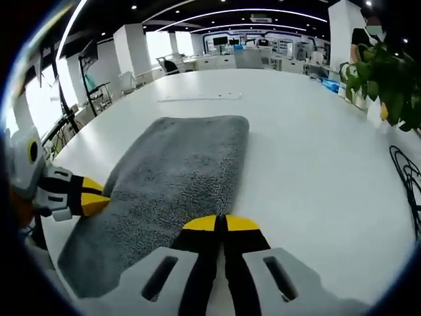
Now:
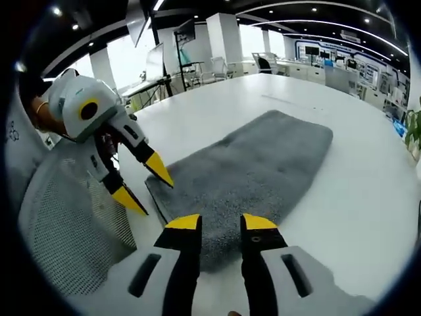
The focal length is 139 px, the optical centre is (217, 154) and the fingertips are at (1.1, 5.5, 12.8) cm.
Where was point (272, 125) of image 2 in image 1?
[159, 139]
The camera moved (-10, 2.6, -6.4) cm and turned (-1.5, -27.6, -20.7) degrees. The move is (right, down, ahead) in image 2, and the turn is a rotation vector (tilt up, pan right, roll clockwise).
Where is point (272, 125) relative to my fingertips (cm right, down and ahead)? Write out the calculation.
In image 1: (159, 139)
Lens distortion: too large to triangulate
Depth by eye ~ 29.4 cm
Right of the camera ~ 12.5 cm
Down from the camera ~ -6.5 cm
From the fingertips = (right, down, depth) - fingertips = (12.5, -6.5, 29.4) - (1.1, 5.5, 12.8) = (11.4, -12.0, 16.6) cm
Between the fingers? no
